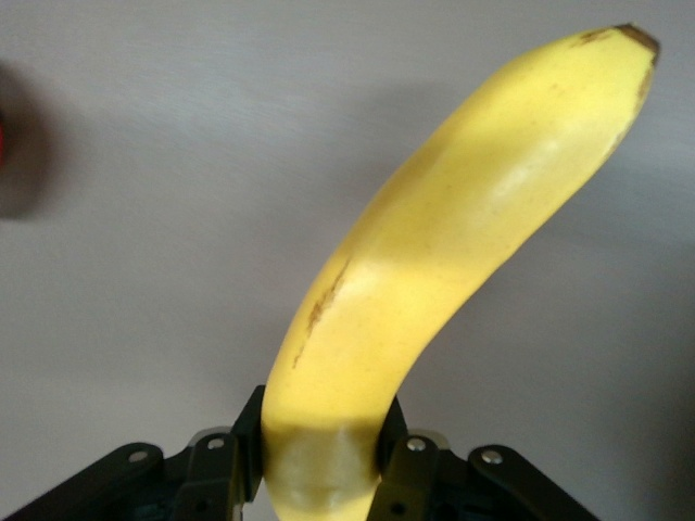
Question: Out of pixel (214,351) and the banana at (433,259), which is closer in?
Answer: The banana at (433,259) is nearer.

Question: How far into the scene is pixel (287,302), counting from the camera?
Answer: Roughly 21.6 cm from the viewpoint.

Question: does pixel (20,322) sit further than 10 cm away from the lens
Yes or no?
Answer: Yes

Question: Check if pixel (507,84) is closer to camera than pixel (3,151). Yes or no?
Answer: Yes

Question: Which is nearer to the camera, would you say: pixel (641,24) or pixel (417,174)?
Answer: It's pixel (417,174).

